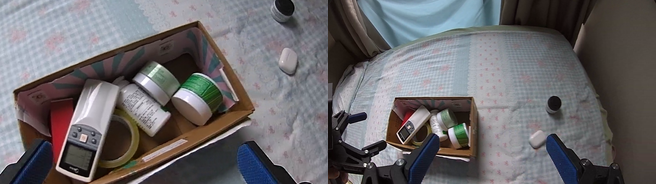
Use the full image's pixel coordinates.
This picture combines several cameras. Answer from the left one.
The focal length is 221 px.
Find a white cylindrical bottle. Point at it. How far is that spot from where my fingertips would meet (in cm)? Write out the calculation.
Where the fingertips would meet: at (146, 143), depth ≈ 13.1 cm
White cylindrical bottle: at (144, 109), depth ≈ 34.3 cm
Ahead = object depth - fingertip depth = 34.3 - 13.1 = 21.2 cm
Right of the fingertips ≈ -0.4 cm
Down from the fingertips ≈ 0.1 cm
Total distance = sqrt(ahead^2 + right^2 + down^2) = sqrt(21.2^2 + (-0.4)^2 + 0.1^2) = 21.2 cm
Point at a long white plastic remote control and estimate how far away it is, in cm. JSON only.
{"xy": [89, 124], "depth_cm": 31.7}
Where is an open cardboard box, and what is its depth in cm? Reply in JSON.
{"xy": [211, 134], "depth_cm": 26.9}
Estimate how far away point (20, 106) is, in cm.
29.5
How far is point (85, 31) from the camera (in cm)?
44.8
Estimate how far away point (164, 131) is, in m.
0.367
